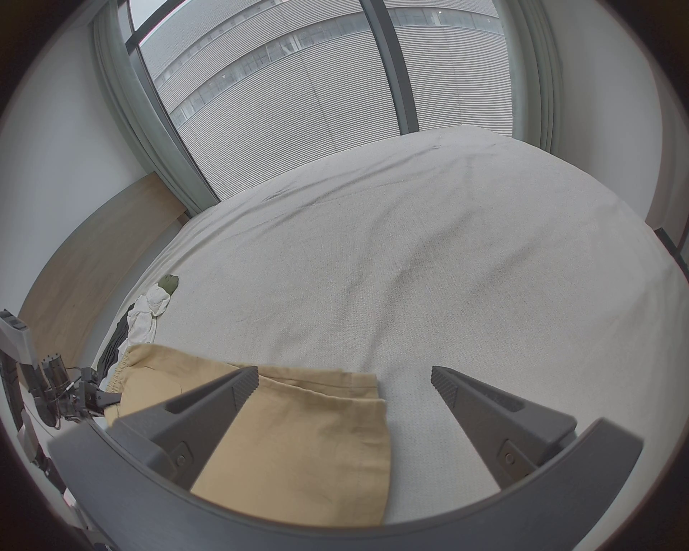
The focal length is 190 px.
From where this photo was taken, how far away is the point at (291, 272)? [mm] 289 mm
What's the distance to the point at (507, 241) from the camera position? [mm] 193 mm
Depth reading at the point at (362, 130)? [mm] 910 mm
Say the depth of the point at (264, 329). [mm] 228 mm
Which is the far one, the point at (317, 129) or the point at (240, 296)? the point at (317, 129)
Work out how far the point at (197, 195) is from the camera's viewpoint. [mm] 1019 mm
